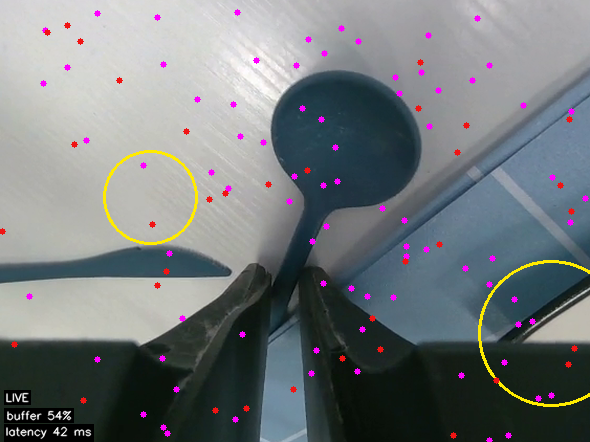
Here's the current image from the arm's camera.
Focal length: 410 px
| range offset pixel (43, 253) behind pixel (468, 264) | 43 millimeters |
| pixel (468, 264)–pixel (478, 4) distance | 74 millimeters |
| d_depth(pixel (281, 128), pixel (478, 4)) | 21 millimeters |
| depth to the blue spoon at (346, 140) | 114 millimeters |
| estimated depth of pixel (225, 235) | 146 millimeters |
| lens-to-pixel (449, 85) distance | 105 millimeters |
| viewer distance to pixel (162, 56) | 118 millimeters |
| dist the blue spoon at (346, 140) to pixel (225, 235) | 57 millimeters |
